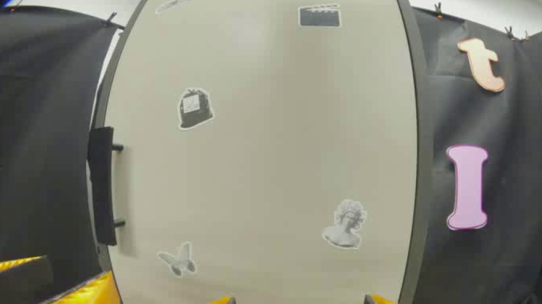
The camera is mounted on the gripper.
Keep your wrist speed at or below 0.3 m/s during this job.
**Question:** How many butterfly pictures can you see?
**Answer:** One

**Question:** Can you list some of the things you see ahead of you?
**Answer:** Pale panel, stickers, handle, letters, dark curtains

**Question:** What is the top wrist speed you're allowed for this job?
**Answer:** 0.3 m/s

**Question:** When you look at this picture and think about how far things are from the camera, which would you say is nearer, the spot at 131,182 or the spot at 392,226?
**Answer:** the spot at 392,226

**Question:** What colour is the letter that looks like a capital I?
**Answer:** Pink

